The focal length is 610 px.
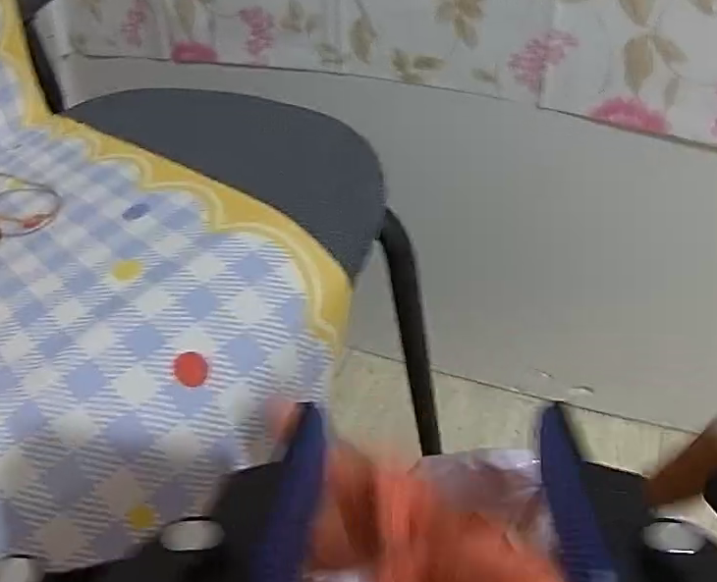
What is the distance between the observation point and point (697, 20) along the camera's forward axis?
43.2cm

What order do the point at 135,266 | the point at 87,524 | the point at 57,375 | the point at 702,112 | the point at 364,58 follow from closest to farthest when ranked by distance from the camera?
the point at 87,524
the point at 57,375
the point at 135,266
the point at 702,112
the point at 364,58

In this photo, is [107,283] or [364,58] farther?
[364,58]

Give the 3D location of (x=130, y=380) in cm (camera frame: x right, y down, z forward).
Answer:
(-9.1, 3.5, 22.7)

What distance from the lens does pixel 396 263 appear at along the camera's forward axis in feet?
1.238

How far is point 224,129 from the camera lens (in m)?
0.380

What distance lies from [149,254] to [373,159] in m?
0.149

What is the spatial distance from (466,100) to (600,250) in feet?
0.714

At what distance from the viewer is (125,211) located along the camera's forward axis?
12.45 inches

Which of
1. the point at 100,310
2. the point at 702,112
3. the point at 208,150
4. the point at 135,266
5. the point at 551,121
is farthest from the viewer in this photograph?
the point at 551,121

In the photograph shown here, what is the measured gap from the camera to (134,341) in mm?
239

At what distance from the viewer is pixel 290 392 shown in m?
0.268

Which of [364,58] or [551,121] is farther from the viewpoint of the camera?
[364,58]

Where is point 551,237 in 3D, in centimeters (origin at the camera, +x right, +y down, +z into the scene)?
(20.9, -5.8, 63.4)

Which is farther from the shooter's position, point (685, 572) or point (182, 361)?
point (182, 361)

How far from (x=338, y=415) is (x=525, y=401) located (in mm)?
254

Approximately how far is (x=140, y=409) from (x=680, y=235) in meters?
0.548

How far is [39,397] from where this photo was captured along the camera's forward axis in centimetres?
21.4

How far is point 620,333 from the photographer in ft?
2.202

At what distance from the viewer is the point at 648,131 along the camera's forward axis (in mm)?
515

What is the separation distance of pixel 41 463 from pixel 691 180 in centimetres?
57.7

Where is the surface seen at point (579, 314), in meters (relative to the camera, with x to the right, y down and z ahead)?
(0.259, 0.029, 0.681)

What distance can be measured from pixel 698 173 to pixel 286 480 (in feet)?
1.832
